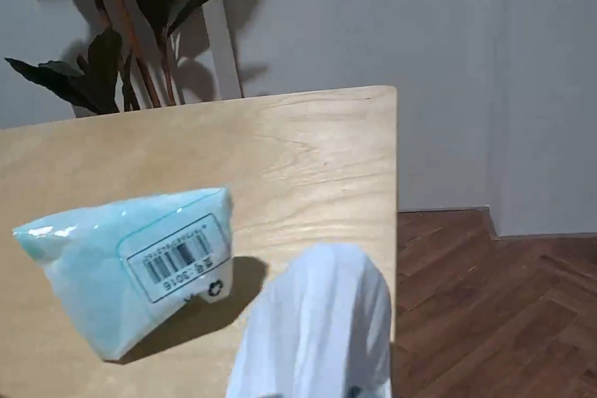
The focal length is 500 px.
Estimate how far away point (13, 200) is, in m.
0.35
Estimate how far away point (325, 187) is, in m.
0.29
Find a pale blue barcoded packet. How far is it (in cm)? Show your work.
Location: (125, 261)
Edges: (58, 298), (230, 198)
Apparent size = √((230 − 58)² + (298 − 198)²) = 199 px
Physical size ≈ 7.4 cm
Distance = focal length × physical size / apparent size = 500 × 7.4 / 199 = 18.6 cm
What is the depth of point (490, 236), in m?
1.55
